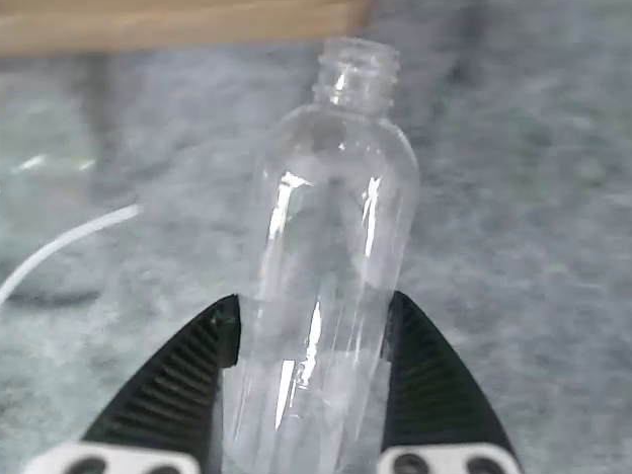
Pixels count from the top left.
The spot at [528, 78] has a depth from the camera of 4.8 in.
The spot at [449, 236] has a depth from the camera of 5.5 in.
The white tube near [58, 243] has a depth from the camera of 5.9 in.
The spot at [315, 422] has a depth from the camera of 5.9 in.
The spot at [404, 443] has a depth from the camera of 3.3 in.
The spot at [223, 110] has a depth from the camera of 5.3 in.
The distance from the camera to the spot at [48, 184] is 5.7 in.
